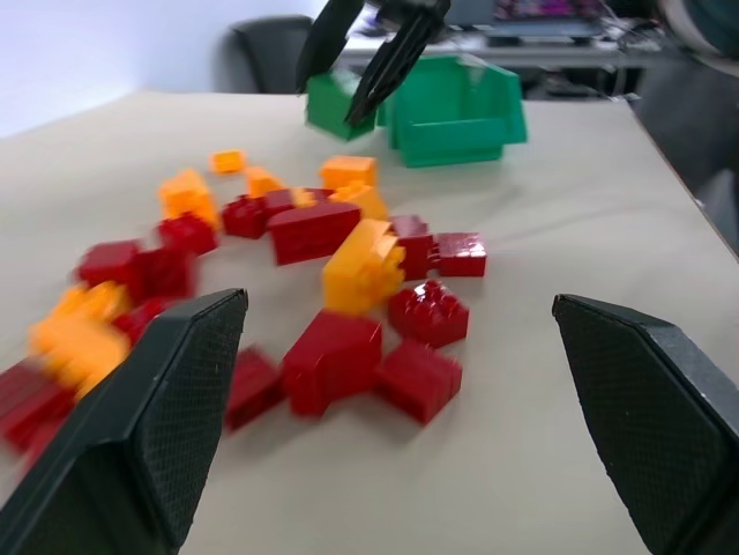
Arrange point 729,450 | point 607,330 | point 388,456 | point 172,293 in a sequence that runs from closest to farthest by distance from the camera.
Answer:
point 729,450, point 607,330, point 388,456, point 172,293

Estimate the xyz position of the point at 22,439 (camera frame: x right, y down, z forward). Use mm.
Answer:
(-152, 71, 197)

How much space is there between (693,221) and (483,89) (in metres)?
0.25

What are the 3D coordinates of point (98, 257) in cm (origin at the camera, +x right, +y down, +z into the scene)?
(-16.8, -1.4, 28.1)

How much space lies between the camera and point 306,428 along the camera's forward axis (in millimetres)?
207

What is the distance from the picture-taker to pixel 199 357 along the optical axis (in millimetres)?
74

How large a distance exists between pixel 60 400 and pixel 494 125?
40.6 centimetres

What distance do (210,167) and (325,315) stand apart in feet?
1.12

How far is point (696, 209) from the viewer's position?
382mm

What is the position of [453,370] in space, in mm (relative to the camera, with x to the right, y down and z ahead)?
(39, 43, 214)

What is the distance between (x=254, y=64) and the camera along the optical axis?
1.00 metres

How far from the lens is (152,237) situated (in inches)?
14.46

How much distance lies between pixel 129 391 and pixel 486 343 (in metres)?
0.21

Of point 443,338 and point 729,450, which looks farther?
point 443,338

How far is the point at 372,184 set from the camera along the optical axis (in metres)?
0.38

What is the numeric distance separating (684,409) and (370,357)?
16.1 centimetres

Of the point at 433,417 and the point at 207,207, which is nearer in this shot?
the point at 433,417

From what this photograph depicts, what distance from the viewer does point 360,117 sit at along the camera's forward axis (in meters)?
0.34

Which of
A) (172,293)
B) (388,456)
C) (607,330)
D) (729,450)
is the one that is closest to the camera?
(729,450)

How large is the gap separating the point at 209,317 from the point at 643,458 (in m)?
0.07

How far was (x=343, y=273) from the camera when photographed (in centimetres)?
25.0

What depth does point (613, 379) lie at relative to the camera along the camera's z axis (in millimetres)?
79
